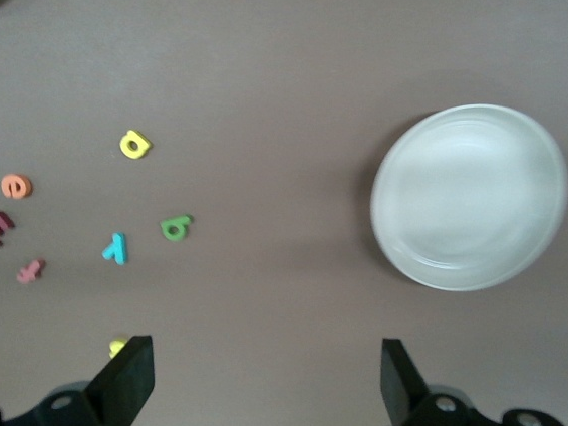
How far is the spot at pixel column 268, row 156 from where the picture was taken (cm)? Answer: It's about 40.7 centimetres away.
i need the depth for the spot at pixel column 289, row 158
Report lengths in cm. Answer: 40.7 centimetres, roughly.
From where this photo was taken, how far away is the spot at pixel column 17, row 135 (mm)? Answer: 407 millimetres, roughly.
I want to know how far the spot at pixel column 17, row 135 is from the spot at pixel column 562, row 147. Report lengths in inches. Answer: It comes to 22.5 inches.
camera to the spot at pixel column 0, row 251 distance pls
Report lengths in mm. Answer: It's 443 millimetres away.
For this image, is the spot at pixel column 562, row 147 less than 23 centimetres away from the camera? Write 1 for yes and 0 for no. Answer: 0
